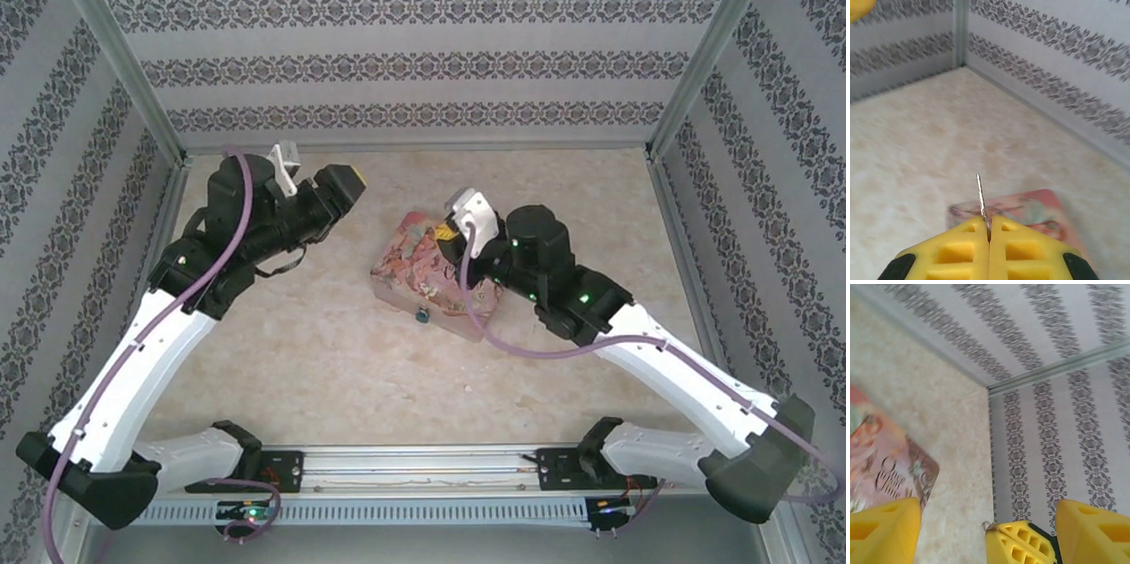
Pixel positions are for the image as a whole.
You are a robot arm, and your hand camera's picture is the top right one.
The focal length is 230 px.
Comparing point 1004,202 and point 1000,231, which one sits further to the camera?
point 1004,202

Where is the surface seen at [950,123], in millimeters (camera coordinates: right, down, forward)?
(-105, -44, 605)

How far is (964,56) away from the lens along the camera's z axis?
34.05 inches

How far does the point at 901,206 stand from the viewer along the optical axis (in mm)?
423

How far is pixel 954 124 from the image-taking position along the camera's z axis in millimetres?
603

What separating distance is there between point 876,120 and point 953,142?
21.5 centimetres

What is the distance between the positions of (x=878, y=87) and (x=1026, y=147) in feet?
1.661

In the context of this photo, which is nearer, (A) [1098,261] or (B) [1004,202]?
(B) [1004,202]

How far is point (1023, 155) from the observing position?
21.63 inches

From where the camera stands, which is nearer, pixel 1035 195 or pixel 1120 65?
pixel 1035 195

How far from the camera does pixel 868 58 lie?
655 mm

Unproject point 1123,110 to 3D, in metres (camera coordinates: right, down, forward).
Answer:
(0.311, -0.069, 0.537)

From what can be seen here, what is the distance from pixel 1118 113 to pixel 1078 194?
0.728ft

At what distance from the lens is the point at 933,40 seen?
0.766 meters

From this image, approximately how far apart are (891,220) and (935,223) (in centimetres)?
7.7

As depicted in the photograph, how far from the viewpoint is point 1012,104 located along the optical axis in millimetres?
693

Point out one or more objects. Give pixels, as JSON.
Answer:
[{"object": "key", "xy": [980, 195]}]

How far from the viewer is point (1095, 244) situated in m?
0.411
